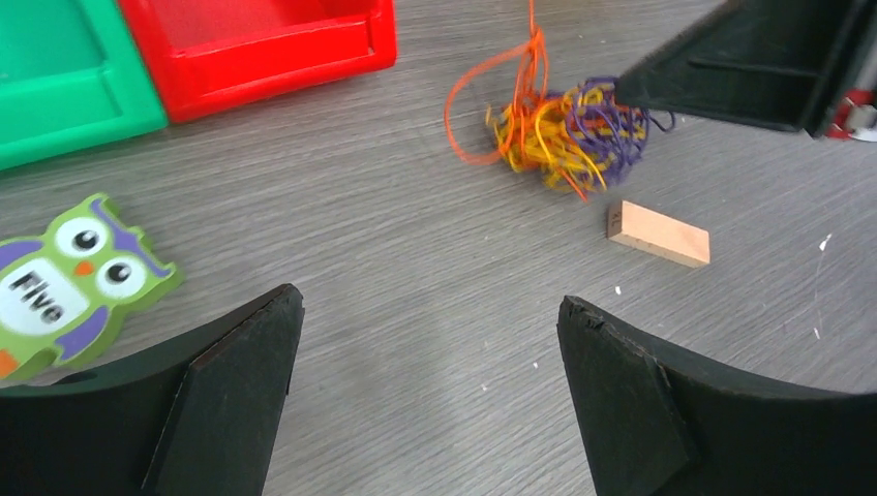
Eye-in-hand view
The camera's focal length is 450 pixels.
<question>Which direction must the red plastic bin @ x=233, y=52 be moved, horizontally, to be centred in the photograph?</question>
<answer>right</answer>
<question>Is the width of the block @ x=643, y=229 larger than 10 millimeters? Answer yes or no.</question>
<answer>Yes.</answer>
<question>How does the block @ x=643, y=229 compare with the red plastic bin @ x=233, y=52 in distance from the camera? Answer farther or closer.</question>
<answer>farther</answer>
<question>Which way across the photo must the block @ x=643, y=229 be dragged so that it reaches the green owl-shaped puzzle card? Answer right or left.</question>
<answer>left</answer>
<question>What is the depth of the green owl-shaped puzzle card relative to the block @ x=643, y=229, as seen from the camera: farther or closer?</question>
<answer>closer</answer>
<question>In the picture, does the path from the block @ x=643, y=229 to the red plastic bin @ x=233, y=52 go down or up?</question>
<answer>up</answer>
